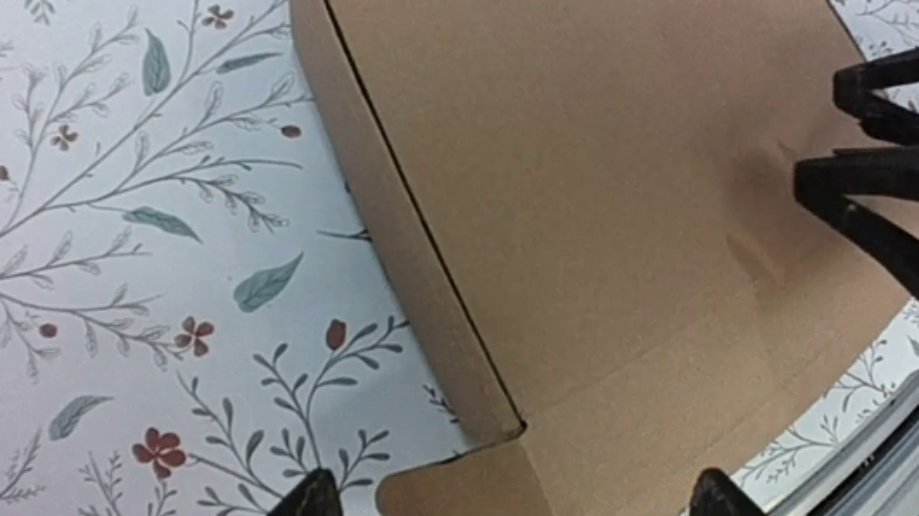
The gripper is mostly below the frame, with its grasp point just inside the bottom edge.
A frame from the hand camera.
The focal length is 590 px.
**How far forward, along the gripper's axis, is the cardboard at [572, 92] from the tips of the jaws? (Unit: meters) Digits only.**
0.135

